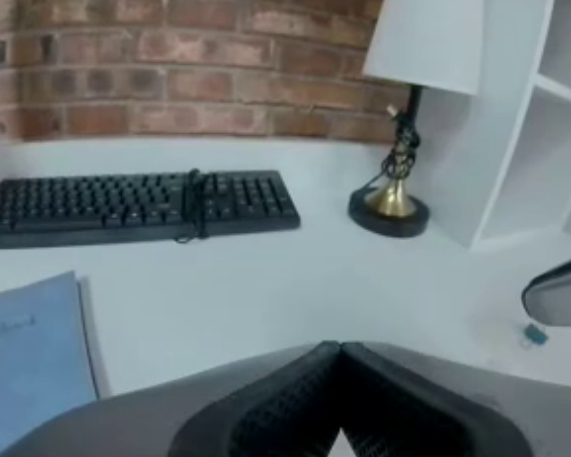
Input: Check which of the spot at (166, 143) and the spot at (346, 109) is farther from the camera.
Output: spot at (346, 109)
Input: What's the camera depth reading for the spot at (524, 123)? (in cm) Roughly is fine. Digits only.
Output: 46
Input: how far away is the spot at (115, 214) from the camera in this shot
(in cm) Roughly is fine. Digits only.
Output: 34
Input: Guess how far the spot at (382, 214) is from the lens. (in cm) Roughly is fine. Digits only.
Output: 41
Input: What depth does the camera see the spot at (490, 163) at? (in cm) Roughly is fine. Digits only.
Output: 33
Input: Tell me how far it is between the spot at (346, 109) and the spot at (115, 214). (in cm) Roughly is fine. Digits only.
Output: 43
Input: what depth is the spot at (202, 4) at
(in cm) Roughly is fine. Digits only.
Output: 39
